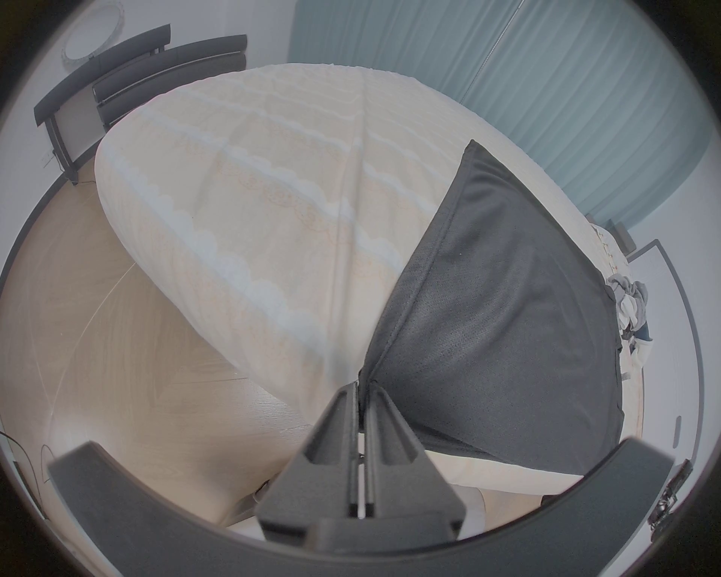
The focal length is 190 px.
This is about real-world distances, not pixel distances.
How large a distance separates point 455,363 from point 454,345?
1.2 centimetres

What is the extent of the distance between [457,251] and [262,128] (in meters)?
0.222

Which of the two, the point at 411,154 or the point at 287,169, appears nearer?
the point at 287,169

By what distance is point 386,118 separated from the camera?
9.37 inches

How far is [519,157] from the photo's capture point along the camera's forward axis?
520mm

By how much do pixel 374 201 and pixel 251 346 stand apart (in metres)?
0.130

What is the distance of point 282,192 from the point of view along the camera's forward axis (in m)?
0.123

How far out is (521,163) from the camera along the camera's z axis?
47.4 centimetres

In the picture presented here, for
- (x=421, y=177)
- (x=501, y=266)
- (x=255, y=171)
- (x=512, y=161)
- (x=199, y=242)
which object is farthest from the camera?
(x=512, y=161)

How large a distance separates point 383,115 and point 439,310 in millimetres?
310

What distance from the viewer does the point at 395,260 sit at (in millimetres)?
126

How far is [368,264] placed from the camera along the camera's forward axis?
11.8 centimetres

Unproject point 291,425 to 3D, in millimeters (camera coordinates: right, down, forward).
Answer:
(-165, 328, 392)

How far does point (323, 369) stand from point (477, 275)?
0.433 ft

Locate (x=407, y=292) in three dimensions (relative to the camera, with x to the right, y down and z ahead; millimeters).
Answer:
(29, 2, 118)

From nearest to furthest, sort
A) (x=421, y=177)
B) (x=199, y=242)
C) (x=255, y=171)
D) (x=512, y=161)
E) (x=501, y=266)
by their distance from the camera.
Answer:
1. (x=199, y=242)
2. (x=255, y=171)
3. (x=501, y=266)
4. (x=421, y=177)
5. (x=512, y=161)

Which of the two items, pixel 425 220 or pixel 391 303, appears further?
pixel 425 220

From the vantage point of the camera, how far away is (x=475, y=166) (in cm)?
23.2

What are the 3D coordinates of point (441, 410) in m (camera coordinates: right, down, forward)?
(0.051, 0.077, 0.105)

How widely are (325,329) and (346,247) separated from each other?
51 millimetres

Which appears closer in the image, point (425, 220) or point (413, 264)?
point (413, 264)

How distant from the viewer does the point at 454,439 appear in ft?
0.345

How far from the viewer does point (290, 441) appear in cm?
36.8
